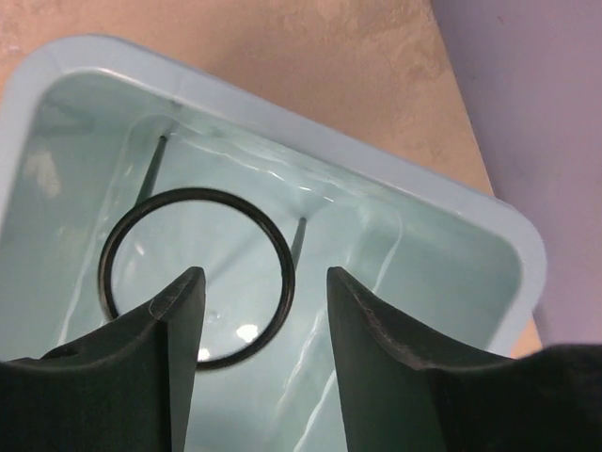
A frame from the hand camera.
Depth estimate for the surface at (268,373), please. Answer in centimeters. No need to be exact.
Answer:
~32 cm.
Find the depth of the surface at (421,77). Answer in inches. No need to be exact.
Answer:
~12 in.
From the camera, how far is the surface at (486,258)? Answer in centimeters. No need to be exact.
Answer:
~18 cm.
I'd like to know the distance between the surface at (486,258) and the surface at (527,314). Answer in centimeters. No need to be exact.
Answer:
~3 cm.
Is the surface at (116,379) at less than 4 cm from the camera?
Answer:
Nope.
